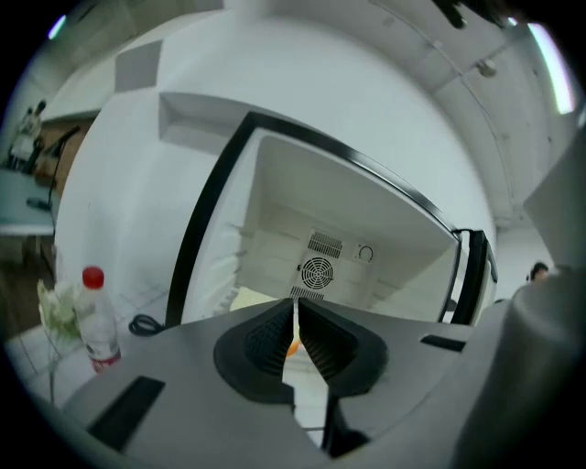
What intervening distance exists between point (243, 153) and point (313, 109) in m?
0.420

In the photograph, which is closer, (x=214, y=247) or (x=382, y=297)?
(x=214, y=247)

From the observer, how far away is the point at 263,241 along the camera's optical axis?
12.44 inches

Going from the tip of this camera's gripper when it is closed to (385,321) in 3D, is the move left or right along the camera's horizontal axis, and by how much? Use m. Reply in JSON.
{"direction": "right", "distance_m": 0.043}

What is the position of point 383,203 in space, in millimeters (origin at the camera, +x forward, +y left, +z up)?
(171, -123, 41)

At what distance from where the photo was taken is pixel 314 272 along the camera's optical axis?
0.325 metres

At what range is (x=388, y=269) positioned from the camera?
0.313 metres

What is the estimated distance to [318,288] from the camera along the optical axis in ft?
1.074

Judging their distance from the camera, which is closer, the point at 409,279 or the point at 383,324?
the point at 383,324

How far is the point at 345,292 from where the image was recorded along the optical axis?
338 mm

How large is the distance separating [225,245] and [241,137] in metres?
0.122

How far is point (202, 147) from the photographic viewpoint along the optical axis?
42.5 cm

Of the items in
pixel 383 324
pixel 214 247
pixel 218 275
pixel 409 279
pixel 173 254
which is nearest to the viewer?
pixel 383 324

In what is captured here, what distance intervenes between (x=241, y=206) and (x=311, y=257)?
8.77 inches

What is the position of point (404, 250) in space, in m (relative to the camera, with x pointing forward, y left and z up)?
(0.277, -0.261, -0.041)

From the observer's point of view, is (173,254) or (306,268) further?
(173,254)

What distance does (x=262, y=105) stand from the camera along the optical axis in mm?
328

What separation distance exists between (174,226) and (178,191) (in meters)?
0.128

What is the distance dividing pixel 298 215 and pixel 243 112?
40.5 centimetres

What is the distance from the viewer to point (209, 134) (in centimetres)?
42.8

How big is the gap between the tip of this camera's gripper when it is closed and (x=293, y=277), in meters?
0.218

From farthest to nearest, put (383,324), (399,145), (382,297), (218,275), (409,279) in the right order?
1. (399,145)
2. (382,297)
3. (409,279)
4. (218,275)
5. (383,324)

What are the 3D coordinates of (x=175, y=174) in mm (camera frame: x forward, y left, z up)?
(401, 448, 221)

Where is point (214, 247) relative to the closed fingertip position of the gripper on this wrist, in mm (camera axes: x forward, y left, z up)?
(18, 88, 39)

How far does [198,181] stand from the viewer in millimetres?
422

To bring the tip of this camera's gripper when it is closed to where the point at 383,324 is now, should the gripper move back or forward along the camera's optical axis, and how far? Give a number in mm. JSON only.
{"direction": "back", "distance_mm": 50}

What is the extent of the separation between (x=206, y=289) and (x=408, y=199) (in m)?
0.269
